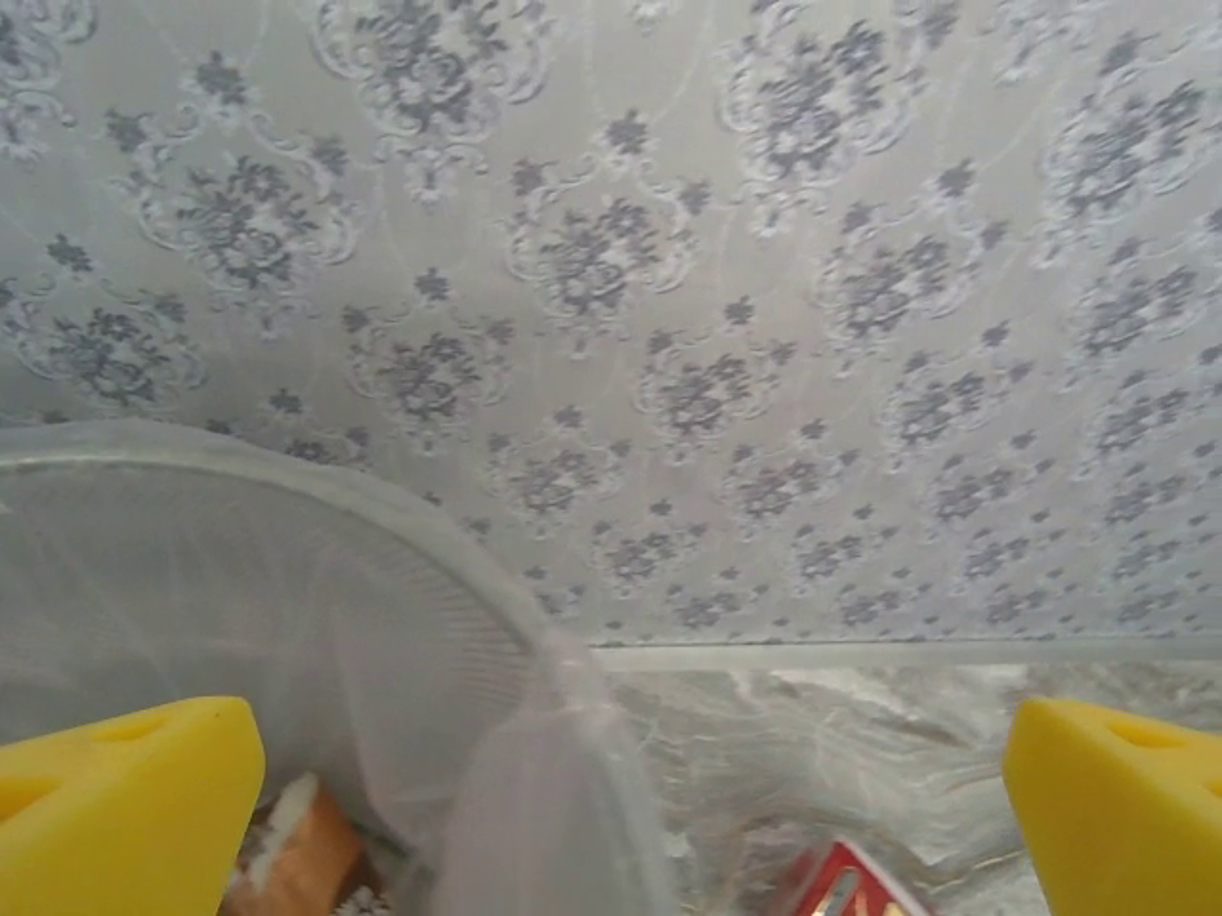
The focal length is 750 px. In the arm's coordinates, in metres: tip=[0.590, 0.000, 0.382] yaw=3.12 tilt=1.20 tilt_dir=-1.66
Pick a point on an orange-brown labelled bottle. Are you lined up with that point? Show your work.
Orange-brown labelled bottle: pixel (296, 861)
Where the gripper would land if lowered straight down: (551, 908)
Offset right in the image ≈ -0.087 m
Offset up in the image ≈ 0.045 m
Image right, in the arm's axes = (cos(yaw), sin(yaw)) = (cos(3.12), sin(3.12)) = (-1.000, 0.022)
Image up, in the arm's axes = (-sin(yaw), cos(yaw)) = (-0.022, -1.000)
Move = offset right · image right + offset up · image up = -0.087 · (-1.000, 0.022) + 0.045 · (-0.022, -1.000) = (0.086, -0.047) m
Target = tip + move = (0.590, 0.000) + (0.086, -0.047) = (0.676, -0.047) m
Length of the move = √(0.086² + (-0.047)²) = 0.098 m
Lined up (within 0.02 m)? 0.098 ≥ 0.02, so no
